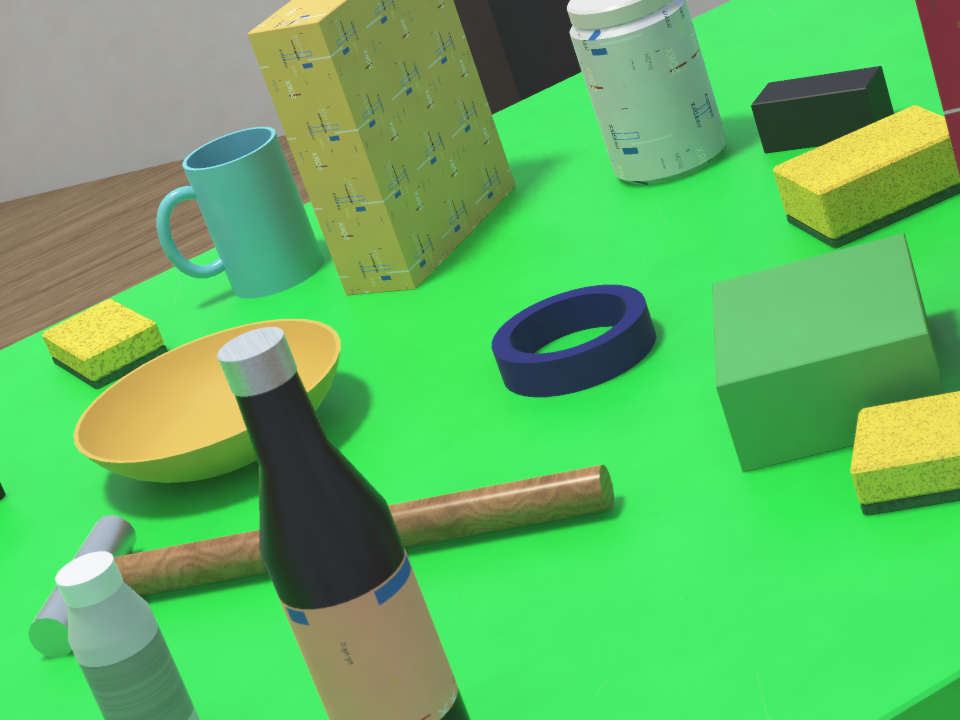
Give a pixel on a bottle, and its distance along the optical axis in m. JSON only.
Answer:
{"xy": [335, 553], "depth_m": 0.991}

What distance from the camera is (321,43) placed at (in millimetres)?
1550

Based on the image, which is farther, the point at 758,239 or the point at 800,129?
the point at 800,129

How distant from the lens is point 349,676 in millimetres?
1016

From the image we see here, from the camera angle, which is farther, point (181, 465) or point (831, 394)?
point (181, 465)

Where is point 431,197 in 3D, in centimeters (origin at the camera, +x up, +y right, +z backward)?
(11.6, -3.5, -164.6)

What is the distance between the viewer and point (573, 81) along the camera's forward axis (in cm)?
193.0

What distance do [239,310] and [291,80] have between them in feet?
0.661

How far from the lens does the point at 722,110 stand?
175.1 centimetres

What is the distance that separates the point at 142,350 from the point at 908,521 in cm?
69.3

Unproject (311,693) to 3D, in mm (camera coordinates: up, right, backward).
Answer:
(-169, -86, -1172)

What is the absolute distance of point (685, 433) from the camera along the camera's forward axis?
4.254 ft

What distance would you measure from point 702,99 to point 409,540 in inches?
20.00

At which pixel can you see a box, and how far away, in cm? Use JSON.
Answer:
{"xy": [820, 108], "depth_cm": 160.5}

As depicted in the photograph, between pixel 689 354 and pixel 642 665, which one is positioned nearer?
pixel 642 665

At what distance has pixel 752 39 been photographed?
1.879 metres

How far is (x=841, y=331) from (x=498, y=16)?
1511mm

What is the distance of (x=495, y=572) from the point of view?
48.18 inches

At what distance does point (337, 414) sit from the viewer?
1473 millimetres
